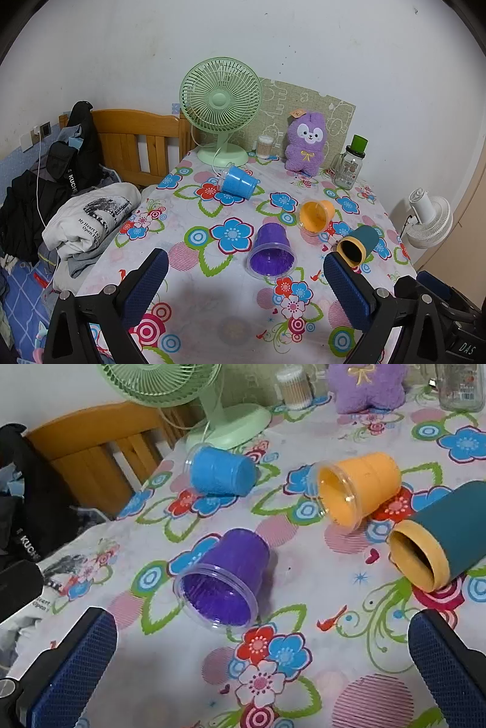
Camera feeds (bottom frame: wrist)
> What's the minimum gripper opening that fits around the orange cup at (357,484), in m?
0.062
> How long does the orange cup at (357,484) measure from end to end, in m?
0.092
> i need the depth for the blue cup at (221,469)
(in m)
0.467
